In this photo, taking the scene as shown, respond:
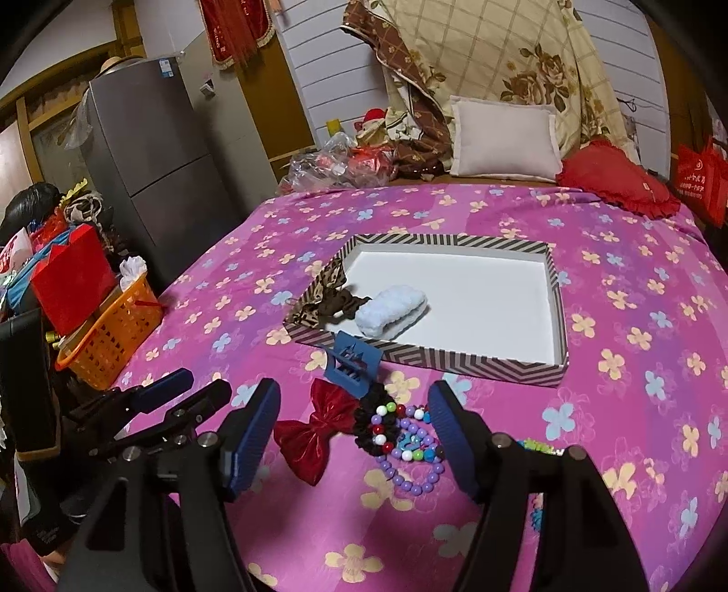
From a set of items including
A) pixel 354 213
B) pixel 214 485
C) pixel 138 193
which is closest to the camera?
pixel 214 485

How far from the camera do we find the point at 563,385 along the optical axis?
0.213m

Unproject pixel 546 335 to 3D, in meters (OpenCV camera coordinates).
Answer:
(0.225, 0.028, 0.263)

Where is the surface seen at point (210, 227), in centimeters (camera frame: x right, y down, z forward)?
(-76.9, -46.4, 134.1)

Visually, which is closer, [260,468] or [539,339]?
[260,468]

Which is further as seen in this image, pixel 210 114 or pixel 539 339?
pixel 210 114

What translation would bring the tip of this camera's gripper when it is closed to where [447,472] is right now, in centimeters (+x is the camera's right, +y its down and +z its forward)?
(8.0, 10.0, 6.9)

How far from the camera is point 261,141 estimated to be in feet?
4.441

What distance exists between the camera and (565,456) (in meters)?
0.061

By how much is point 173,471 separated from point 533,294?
0.397 metres

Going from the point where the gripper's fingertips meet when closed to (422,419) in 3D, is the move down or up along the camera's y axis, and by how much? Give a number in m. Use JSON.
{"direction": "down", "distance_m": 0.063}

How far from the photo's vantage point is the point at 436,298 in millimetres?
361

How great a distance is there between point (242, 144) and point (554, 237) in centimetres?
172.6

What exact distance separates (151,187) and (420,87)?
1231 mm

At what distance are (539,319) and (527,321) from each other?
0.018m

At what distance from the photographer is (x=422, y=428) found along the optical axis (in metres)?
0.234

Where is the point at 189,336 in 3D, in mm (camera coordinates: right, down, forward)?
(-309, 47, 467)

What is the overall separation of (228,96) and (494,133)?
4.983ft

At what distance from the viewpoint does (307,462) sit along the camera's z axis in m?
0.226

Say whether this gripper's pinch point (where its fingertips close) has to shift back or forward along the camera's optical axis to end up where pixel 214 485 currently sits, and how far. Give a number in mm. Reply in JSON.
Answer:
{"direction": "back", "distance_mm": 71}

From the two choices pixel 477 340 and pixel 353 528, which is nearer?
pixel 353 528

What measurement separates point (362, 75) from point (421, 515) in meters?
1.418

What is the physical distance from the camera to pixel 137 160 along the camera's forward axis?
33.73 inches

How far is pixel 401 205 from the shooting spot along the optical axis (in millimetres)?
646

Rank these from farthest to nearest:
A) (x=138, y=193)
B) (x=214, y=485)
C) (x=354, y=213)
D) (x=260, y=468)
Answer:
(x=138, y=193) > (x=354, y=213) > (x=260, y=468) > (x=214, y=485)

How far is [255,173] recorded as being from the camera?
5.064 ft

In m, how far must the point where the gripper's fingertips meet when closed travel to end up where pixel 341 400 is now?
0.151
